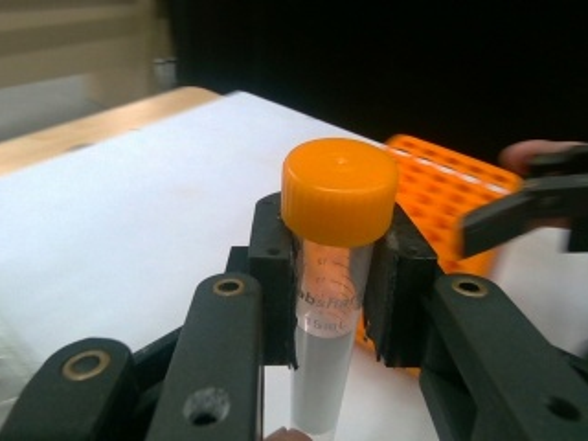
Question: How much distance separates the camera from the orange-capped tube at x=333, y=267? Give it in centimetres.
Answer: 9.2 cm

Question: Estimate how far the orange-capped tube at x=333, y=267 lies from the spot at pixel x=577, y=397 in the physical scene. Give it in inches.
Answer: 2.0 in

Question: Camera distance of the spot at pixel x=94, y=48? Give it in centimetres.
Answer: 154.6 cm

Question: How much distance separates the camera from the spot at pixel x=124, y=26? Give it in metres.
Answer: 1.596 m

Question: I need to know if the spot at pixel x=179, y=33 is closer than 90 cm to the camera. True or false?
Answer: false

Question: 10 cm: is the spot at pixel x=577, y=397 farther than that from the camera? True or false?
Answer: false

